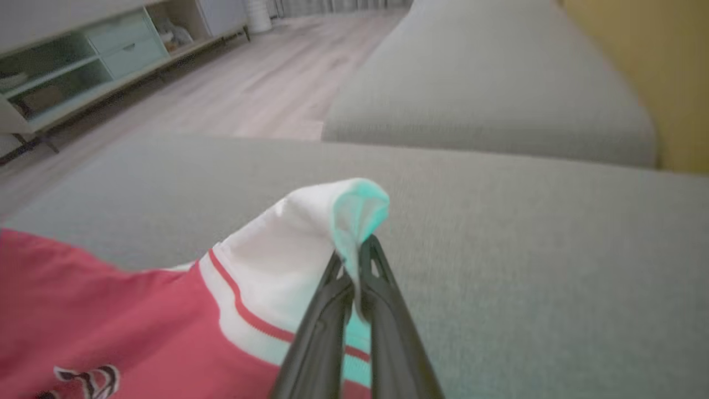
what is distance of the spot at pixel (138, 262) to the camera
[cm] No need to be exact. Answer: 25 centimeters
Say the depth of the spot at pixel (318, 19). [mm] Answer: 2941 millimeters
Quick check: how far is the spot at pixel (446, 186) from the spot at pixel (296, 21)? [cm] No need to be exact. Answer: 362 centimeters
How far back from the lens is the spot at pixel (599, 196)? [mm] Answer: 236 millimeters
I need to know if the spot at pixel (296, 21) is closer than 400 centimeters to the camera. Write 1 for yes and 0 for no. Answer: 1
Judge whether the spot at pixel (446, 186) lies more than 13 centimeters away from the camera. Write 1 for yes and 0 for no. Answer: 1
